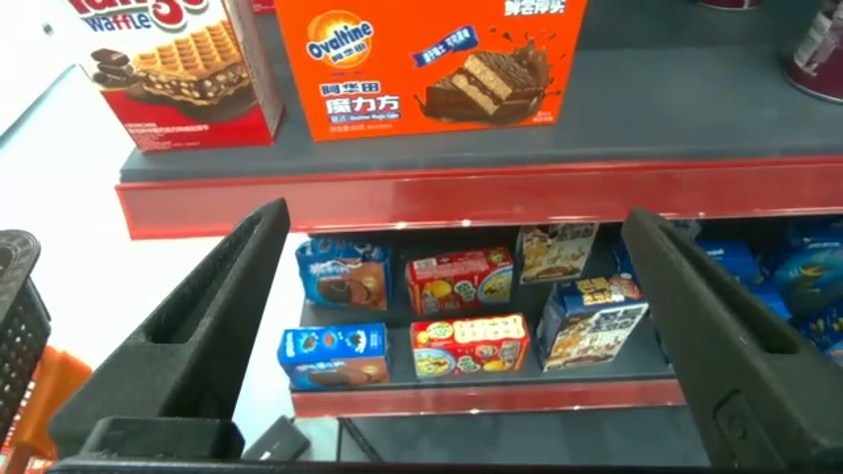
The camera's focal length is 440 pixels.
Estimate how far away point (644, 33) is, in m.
0.40
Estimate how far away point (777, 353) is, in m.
0.08
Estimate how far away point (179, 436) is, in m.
0.06
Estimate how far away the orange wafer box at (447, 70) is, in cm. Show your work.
True size ≈ 17.3 cm
Opposite edges: (293, 70), (569, 70)
Apparent size = 569 - 293 = 276 px
Depth = focal length * true size / apparent size = 440 * 17.3 / 276 = 27.6 cm
